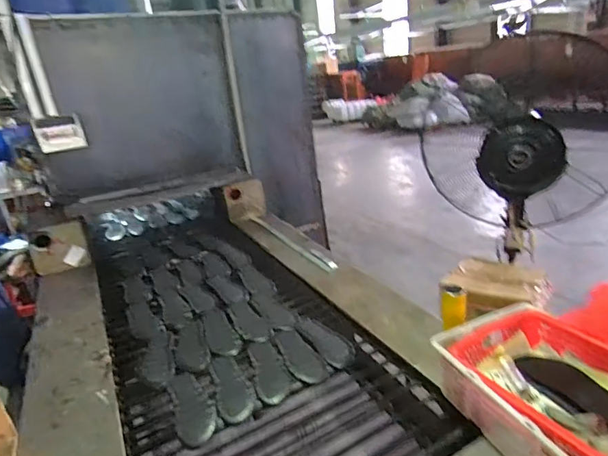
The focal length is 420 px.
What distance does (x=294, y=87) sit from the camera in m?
2.64

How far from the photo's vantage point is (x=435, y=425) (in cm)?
125.3

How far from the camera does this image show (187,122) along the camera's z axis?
8.366 ft

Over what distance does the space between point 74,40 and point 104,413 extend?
1883 millimetres

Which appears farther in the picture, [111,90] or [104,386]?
[111,90]

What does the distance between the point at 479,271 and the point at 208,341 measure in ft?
3.73

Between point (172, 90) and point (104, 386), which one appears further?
point (172, 90)

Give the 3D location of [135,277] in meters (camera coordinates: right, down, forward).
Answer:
(-0.759, 0.227, 1.976)

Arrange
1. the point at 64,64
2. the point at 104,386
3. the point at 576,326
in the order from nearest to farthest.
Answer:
1. the point at 576,326
2. the point at 104,386
3. the point at 64,64

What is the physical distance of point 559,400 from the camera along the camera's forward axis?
91.5 centimetres

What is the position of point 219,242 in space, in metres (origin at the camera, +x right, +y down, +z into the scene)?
(-0.433, 0.078, 2.230)

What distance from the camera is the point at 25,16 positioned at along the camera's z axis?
209.2cm

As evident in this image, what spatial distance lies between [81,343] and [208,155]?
1425mm

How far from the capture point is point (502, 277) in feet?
5.50

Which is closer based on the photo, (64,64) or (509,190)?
(509,190)

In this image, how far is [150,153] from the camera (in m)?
2.53

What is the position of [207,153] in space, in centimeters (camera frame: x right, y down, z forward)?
(-57.4, -45.0, 261.4)

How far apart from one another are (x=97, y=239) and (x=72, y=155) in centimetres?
48.0

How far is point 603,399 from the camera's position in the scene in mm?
910

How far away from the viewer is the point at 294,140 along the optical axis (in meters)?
2.72

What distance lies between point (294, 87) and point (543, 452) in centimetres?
235.4

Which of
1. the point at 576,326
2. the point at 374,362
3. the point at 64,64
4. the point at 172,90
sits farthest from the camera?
the point at 172,90

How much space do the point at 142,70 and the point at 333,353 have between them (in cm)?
193.9
